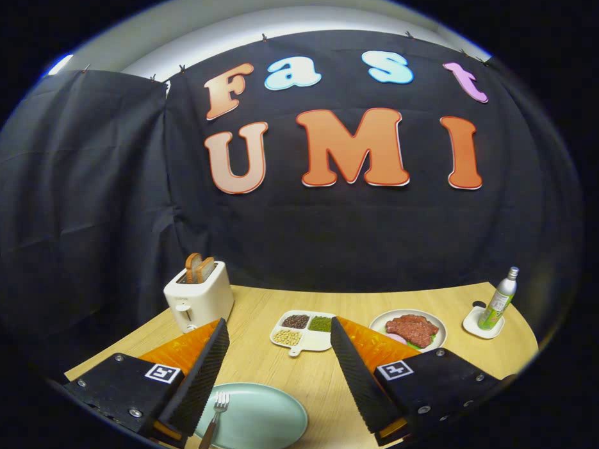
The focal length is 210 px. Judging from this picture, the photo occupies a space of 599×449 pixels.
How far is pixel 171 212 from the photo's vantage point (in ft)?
2.971

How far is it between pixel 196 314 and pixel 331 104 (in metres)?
0.838

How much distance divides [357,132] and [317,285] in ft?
2.135

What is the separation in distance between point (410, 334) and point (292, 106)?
888 millimetres

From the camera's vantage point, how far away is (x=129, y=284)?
0.693m

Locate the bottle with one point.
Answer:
[498, 298]

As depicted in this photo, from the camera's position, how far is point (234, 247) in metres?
0.860

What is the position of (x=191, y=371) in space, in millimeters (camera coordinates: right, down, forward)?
(-49, 80, 66)

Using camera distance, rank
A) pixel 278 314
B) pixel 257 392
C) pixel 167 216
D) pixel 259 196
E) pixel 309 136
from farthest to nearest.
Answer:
1. pixel 167 216
2. pixel 259 196
3. pixel 309 136
4. pixel 278 314
5. pixel 257 392

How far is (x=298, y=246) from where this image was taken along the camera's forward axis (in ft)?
2.529

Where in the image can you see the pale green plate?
(264, 419)

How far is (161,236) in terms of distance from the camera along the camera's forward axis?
85.3 cm

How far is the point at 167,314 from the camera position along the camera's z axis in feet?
1.795

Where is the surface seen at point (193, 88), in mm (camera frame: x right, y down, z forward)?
(-509, -815, 750)

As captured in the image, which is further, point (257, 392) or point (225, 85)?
point (225, 85)

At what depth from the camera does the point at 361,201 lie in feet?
2.207

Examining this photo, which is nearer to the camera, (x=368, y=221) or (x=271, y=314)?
(x=271, y=314)

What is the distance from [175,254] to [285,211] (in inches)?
24.55

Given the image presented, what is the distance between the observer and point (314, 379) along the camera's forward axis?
0.310 meters

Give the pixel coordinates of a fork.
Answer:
[219,408]
